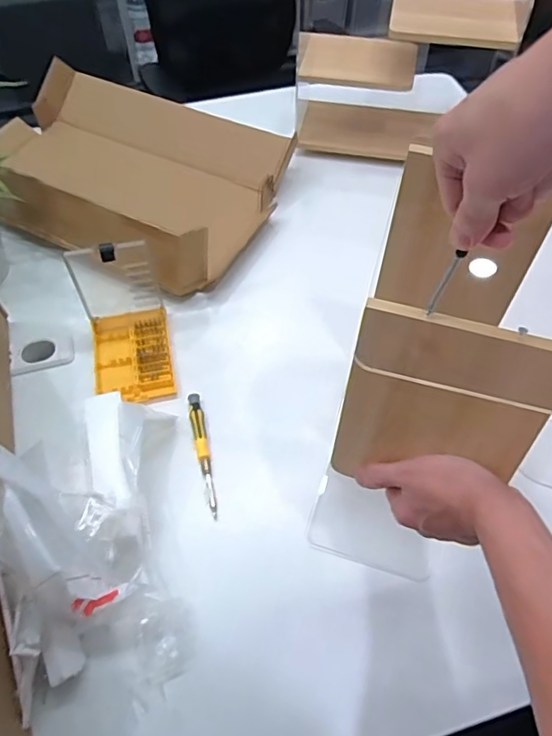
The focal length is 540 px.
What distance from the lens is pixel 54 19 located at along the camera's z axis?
2238 millimetres

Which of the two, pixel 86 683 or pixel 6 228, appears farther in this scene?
pixel 6 228

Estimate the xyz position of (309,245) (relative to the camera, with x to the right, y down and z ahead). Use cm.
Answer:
(6.0, -21.7, 96.3)

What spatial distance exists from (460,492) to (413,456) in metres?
0.055

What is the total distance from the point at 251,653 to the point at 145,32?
2538mm

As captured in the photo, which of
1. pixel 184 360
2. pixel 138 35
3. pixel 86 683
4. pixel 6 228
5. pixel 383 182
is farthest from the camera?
pixel 138 35

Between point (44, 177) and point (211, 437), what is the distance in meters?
0.724

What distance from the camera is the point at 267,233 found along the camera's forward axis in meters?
0.952

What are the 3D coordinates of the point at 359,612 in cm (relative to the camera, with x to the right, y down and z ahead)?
(9.6, 28.3, 62.7)

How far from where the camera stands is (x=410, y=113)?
3.586ft

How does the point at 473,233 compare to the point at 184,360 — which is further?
the point at 184,360

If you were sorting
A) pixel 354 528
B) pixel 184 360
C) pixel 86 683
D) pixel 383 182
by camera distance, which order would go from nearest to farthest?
pixel 86 683 < pixel 354 528 < pixel 184 360 < pixel 383 182

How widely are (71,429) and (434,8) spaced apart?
872 mm

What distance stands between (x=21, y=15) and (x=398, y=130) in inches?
74.50

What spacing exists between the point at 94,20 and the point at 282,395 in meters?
2.396

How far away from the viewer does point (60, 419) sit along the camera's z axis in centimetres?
75.6

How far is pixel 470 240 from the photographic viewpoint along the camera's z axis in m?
0.340

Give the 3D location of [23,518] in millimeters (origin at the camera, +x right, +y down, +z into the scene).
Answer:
(-240, 143, 513)

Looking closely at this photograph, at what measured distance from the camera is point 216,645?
0.601m

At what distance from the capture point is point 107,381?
2.565ft

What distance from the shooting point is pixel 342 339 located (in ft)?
2.737

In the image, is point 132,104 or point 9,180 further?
point 132,104

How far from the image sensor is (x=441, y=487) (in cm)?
44.5
